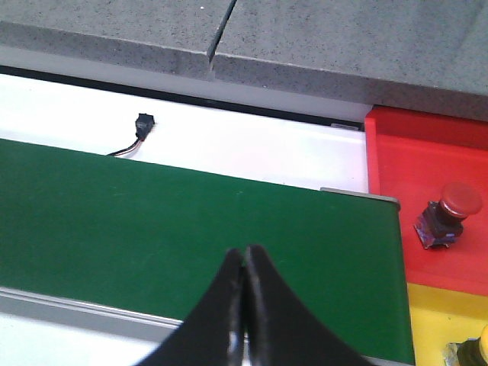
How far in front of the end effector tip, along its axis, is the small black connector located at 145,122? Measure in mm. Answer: 399
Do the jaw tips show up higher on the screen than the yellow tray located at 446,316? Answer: yes
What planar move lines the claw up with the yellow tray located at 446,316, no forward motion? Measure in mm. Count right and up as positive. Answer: (195, -188)
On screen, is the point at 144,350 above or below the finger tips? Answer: below
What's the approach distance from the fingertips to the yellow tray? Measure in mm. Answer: 200
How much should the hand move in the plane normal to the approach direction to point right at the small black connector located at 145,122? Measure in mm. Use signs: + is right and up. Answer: (-135, -41)
